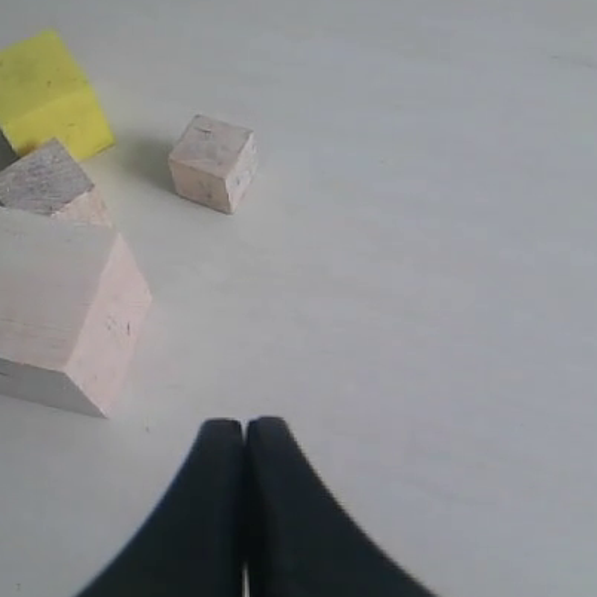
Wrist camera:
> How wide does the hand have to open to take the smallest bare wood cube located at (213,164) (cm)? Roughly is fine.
about 5 centimeters
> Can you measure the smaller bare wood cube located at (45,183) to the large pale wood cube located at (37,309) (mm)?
about 94 millimeters
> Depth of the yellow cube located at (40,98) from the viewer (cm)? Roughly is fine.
about 45 centimeters
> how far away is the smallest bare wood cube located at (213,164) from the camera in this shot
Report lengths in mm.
about 435 millimeters
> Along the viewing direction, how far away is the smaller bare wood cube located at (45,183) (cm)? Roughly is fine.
about 42 centimeters
